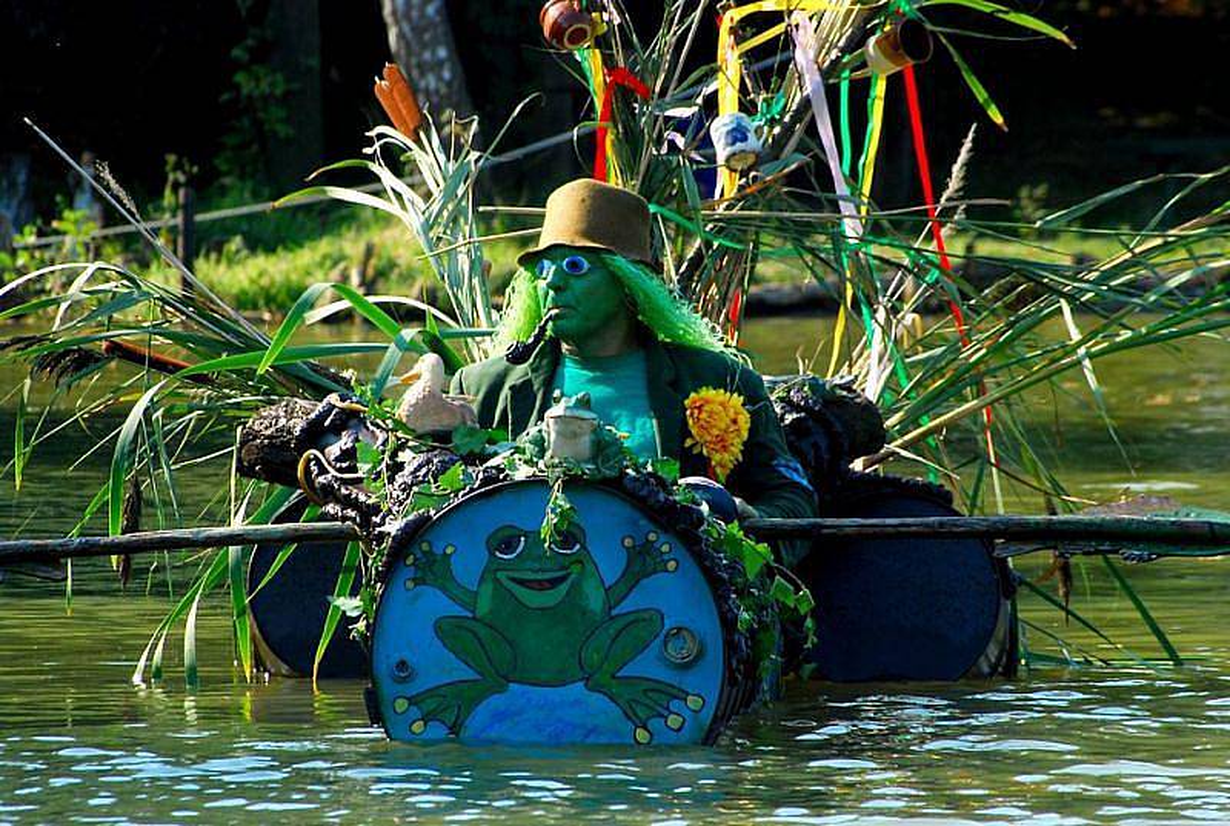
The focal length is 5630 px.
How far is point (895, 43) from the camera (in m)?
16.344
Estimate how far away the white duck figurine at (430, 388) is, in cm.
1325.0
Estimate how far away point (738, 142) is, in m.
15.984
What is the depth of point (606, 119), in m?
16.219
